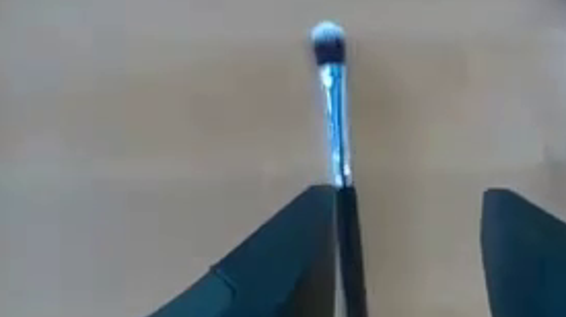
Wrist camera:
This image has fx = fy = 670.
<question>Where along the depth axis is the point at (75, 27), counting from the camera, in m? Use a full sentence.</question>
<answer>Relative to the camera, the point at (75, 27) sits at a depth of 0.224 metres.</answer>
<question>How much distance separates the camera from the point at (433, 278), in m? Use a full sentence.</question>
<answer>The distance between the lens and the point at (433, 278) is 0.229 metres.</answer>
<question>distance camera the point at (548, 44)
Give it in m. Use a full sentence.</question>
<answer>Seen from the camera, the point at (548, 44) lies at a depth of 0.230 metres.</answer>
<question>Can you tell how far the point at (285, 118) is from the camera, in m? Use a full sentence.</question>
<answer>Seen from the camera, the point at (285, 118) lies at a depth of 0.227 metres.</answer>
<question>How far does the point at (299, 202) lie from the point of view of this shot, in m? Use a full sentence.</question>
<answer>In this image, the depth of the point at (299, 202) is roughly 0.098 metres.</answer>
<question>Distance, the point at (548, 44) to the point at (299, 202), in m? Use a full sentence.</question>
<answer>The Euclidean distance from the point at (548, 44) to the point at (299, 202) measures 0.168 metres.</answer>
